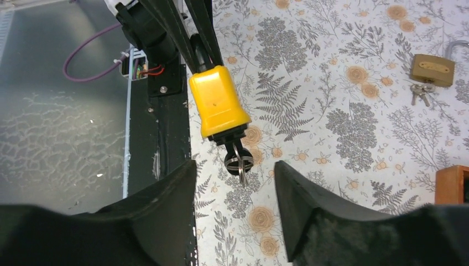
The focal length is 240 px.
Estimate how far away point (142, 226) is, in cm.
6.6
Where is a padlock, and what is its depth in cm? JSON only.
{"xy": [432, 70], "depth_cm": 42.7}
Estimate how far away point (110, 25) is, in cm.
58.4
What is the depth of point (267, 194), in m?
0.402
